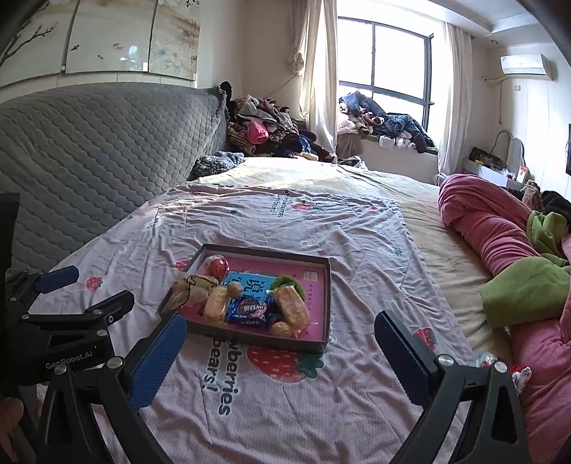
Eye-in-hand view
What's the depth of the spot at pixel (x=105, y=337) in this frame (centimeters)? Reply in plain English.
From where the picture was taken, the spot at pixel (x=105, y=337) is about 9.1 cm away.
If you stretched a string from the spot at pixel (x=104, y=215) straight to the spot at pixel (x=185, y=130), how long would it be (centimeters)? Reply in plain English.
The segment joining the spot at pixel (x=104, y=215) and the spot at pixel (x=185, y=130) has a length of 73.1 cm.
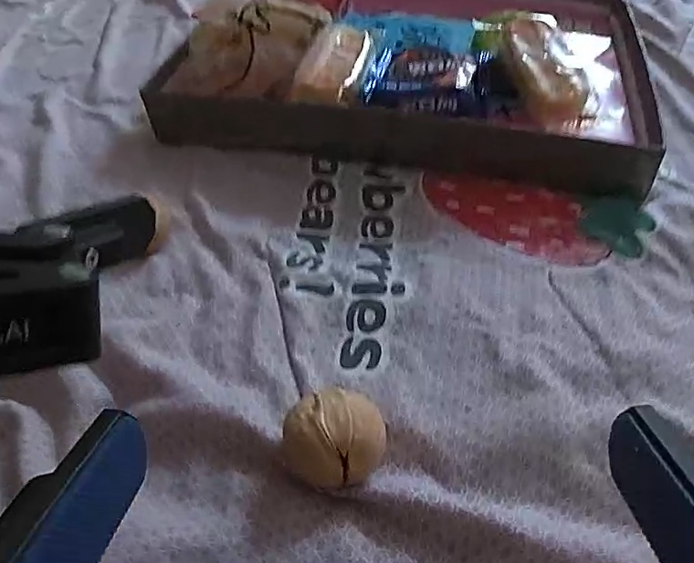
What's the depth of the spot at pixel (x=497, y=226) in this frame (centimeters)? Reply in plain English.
From where the picture was taken, the spot at pixel (x=497, y=226) is about 26.3 cm away.
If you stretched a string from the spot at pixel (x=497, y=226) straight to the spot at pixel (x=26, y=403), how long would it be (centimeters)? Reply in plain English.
The segment joining the spot at pixel (x=497, y=226) and the spot at pixel (x=26, y=403) has a length of 22.9 cm.
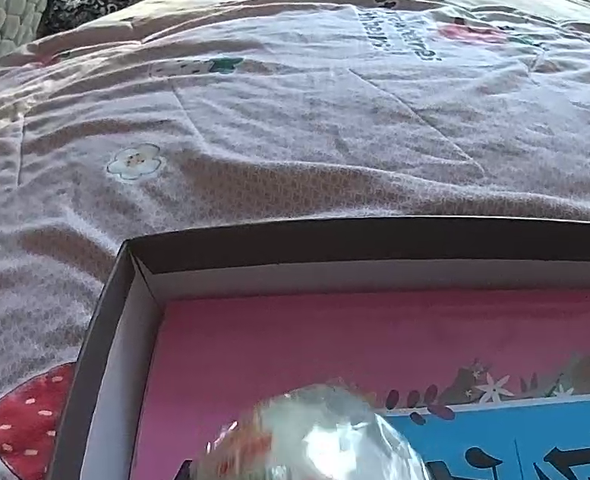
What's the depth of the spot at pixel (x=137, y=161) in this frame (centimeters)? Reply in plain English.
From where the picture was taken, the spot at pixel (x=137, y=161) is about 24.5 cm away.
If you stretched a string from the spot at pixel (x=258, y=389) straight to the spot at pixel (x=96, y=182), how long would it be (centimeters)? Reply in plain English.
The segment joining the spot at pixel (x=258, y=389) and the spot at pixel (x=96, y=182) has a length of 15.6 cm.
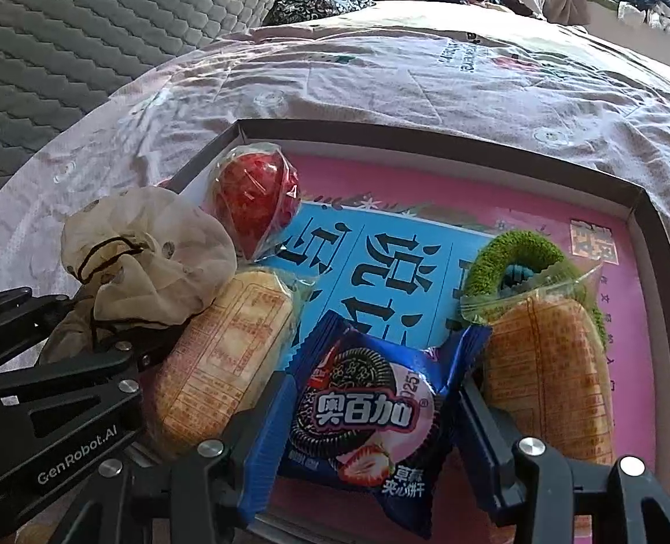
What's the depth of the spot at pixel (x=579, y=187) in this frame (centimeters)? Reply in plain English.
From where the picture was taken, the spot at pixel (x=579, y=187) is about 18.6 cm away.
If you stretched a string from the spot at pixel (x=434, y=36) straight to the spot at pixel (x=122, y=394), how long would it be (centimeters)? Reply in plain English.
The segment joining the spot at pixel (x=434, y=36) and the spot at pixel (x=122, y=394) has a length of 64.2 cm.
